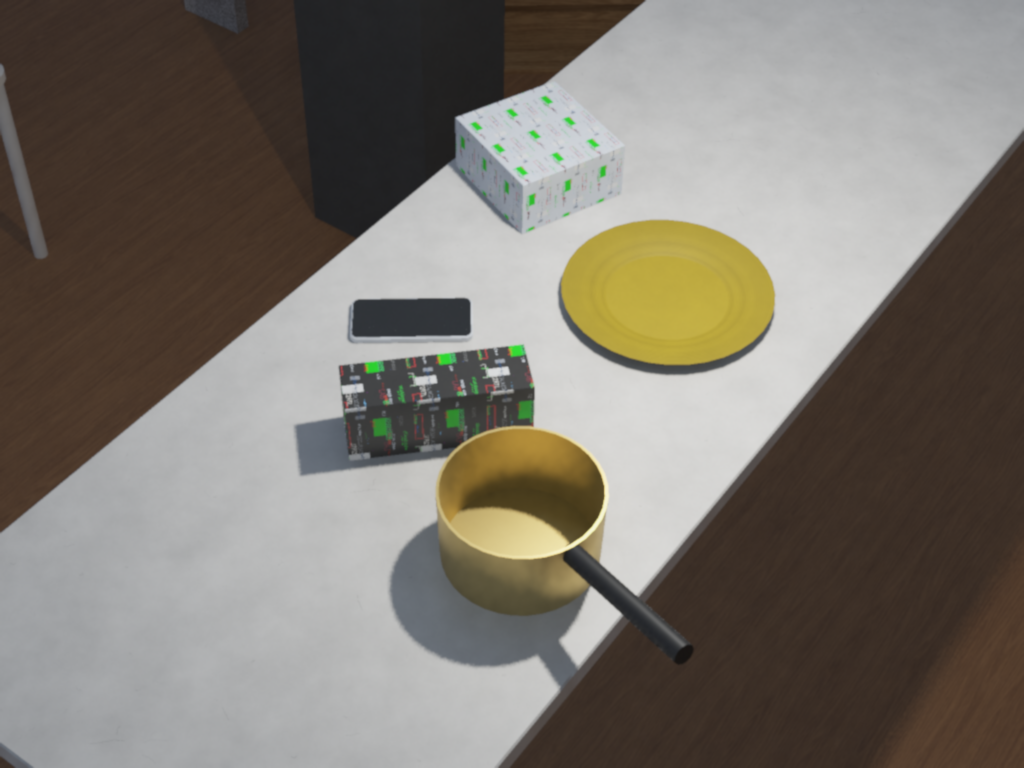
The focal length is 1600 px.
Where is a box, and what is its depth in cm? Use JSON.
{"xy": [434, 400], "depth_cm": 167.6}
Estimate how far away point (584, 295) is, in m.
1.890
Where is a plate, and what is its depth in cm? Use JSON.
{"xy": [668, 292], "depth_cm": 190.6}
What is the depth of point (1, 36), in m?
3.923
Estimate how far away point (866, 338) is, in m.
3.222
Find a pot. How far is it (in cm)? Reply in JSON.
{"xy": [533, 516], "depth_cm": 166.6}
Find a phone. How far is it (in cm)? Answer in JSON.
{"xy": [411, 320], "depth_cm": 186.2}
